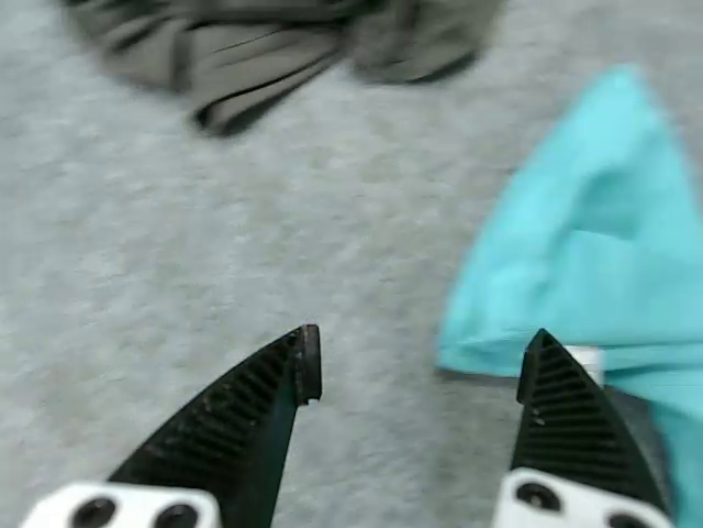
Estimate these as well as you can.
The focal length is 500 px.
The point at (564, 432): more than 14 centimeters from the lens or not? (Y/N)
N.
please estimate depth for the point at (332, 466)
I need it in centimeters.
Maybe 19.7 centimeters.
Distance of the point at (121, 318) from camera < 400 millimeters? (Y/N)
Y.
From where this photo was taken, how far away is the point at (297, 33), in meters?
It's about 0.209 meters away.
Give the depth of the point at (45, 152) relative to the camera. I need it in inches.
8.4 inches.
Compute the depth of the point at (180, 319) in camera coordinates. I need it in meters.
The camera is 0.204 meters from the point at (180, 319).
